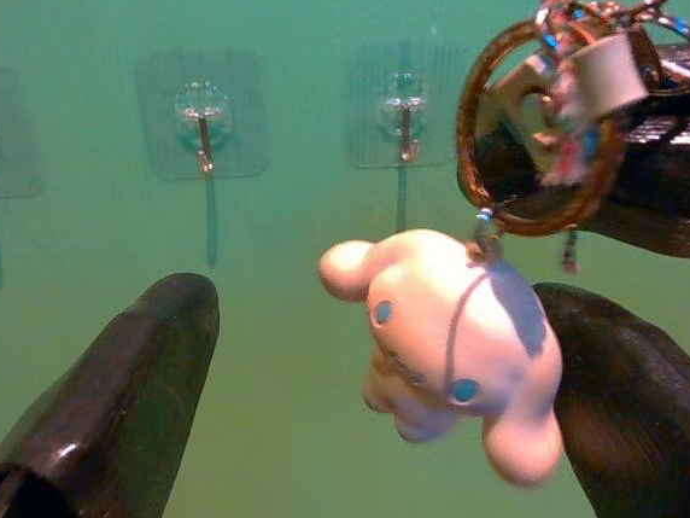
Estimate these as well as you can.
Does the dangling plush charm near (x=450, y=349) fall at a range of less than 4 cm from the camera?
No.
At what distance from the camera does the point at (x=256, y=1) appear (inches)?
8.0 in.
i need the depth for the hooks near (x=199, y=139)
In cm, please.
22.4 cm.
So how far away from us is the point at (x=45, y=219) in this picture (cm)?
23.1 cm.
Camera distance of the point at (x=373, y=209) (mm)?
246 mm.
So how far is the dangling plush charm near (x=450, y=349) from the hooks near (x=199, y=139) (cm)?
18.0 cm.
